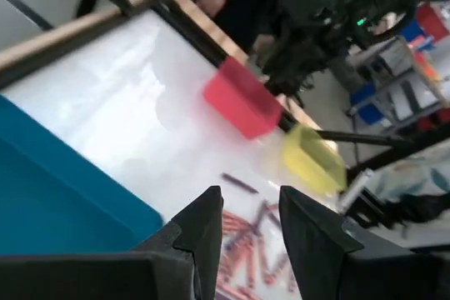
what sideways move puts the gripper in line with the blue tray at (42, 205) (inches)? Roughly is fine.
Roughly 9 in to the left.
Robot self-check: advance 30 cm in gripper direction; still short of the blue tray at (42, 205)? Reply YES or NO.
NO
